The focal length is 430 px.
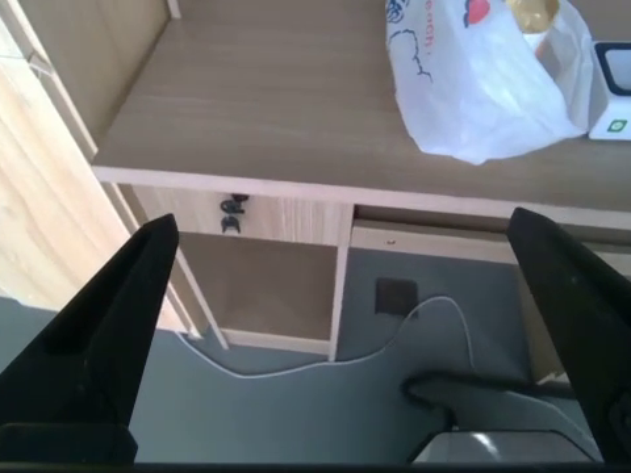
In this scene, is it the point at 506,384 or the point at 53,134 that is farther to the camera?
the point at 506,384

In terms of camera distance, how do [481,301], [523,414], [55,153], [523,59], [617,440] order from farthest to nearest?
[481,301] → [523,414] → [55,153] → [523,59] → [617,440]

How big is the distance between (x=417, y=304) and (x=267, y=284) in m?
0.42

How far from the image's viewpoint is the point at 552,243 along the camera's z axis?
0.11m

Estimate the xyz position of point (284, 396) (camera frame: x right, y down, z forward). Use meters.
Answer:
(-0.081, 0.395, 1.059)

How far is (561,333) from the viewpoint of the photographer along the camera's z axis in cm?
10.7

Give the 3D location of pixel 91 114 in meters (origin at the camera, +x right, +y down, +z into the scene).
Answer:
(-0.290, -0.156, 0.547)

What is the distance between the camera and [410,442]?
3.329 feet

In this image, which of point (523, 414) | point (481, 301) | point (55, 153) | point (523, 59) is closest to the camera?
point (523, 59)

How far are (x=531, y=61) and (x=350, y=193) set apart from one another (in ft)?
0.72

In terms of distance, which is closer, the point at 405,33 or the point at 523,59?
the point at 523,59

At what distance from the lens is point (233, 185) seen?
0.51 m

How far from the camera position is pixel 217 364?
3.597ft

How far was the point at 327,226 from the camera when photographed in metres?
0.59

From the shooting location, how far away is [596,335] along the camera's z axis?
0.310 feet

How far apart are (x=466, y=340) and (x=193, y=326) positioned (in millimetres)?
702

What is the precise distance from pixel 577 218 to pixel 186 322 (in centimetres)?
83.2

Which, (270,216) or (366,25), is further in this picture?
(366,25)

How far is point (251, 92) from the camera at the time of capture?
594 mm

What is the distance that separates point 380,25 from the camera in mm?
700

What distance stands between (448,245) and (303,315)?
52.5cm

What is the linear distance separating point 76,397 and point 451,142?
45.0 centimetres

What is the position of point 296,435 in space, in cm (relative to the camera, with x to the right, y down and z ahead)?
(-4.9, 46.9, 100.8)
